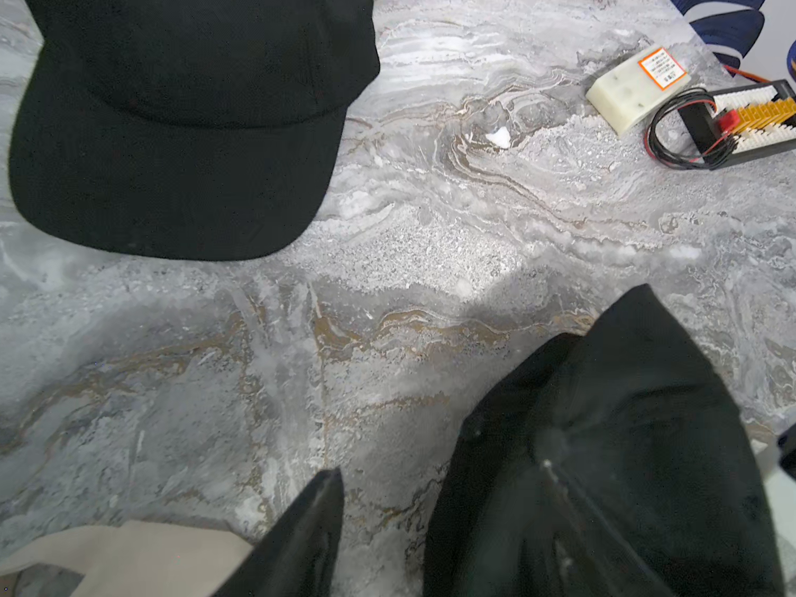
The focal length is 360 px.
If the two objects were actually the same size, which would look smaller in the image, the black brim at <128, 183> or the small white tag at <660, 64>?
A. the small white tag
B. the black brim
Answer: A
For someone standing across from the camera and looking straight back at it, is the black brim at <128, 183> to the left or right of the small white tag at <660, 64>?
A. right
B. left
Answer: A
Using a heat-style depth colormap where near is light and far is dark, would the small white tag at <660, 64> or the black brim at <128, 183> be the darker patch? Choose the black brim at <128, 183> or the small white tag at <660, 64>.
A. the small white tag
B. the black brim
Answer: A
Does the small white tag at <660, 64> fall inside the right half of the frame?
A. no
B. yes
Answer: B
